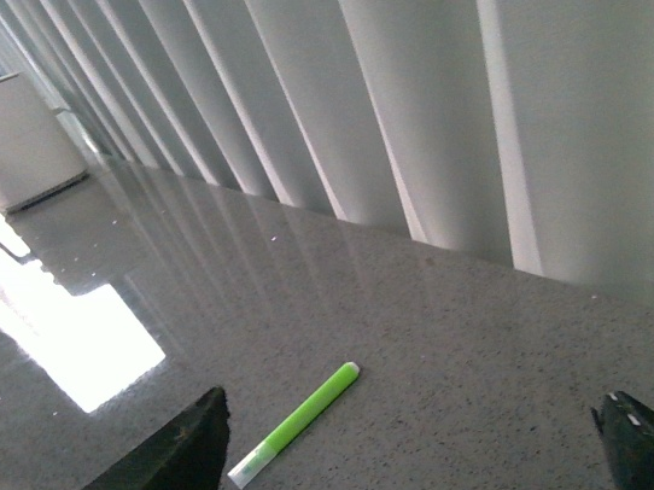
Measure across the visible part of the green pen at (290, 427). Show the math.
True span ≈ 13.5 cm
Opposite edges: (234, 481), (355, 365)
Apparent span = √((355 − 234)² + (481 − 365)²) = 168 px
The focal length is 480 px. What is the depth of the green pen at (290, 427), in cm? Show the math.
Distance from the camera = focal length × true span / apparent span = 480 × 13.5 / 168 = 38.6 cm
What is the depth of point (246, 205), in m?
0.833
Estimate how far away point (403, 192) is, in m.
0.537
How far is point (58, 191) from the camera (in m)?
1.321
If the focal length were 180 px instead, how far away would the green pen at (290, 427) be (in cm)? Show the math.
Distance from the camera = focal length × true span / apparent span = 180 × 13.5 / 168 = 14.5 cm
